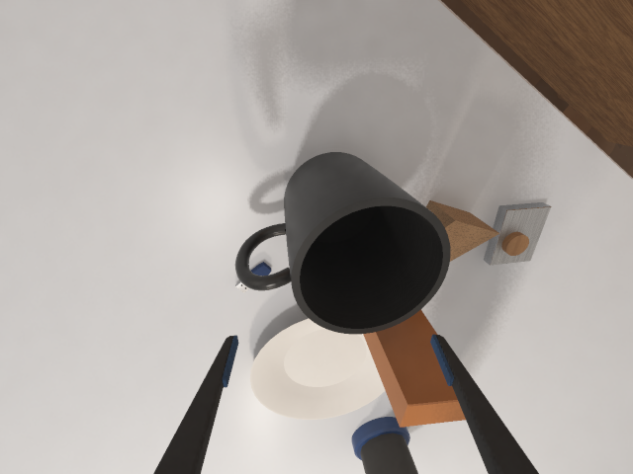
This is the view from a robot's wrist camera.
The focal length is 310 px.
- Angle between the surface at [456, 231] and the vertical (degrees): 57
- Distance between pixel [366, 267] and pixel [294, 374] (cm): 20.7
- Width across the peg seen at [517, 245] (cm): 2.5
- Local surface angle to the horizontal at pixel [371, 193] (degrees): 90
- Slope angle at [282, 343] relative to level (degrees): 28
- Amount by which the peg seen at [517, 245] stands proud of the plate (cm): 0.8
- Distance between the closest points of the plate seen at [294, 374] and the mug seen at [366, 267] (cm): 7.1
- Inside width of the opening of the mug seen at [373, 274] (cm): 9.0
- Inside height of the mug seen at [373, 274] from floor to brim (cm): 11.1
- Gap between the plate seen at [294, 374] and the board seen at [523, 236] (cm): 12.9
